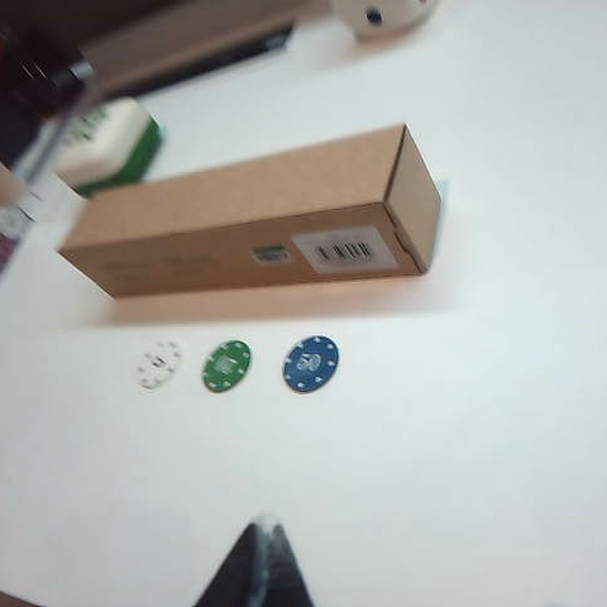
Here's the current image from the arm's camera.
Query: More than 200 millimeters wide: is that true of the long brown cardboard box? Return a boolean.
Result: false
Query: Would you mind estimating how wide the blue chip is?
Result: roughly 38 millimeters
